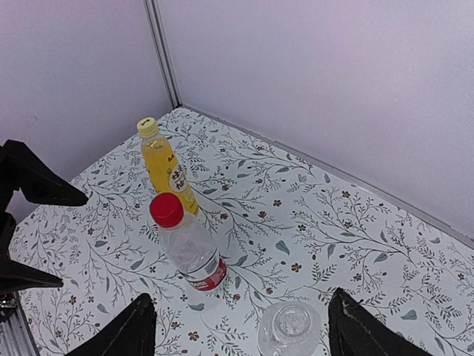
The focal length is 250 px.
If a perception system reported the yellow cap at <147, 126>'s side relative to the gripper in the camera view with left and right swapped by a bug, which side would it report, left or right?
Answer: right
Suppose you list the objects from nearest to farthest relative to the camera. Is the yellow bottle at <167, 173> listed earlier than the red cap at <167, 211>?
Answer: no
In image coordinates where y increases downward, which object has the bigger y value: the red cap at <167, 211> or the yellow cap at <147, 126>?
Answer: the red cap
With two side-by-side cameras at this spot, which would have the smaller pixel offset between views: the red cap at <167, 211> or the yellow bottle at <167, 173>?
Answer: the yellow bottle
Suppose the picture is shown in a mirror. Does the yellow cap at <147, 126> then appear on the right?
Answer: yes
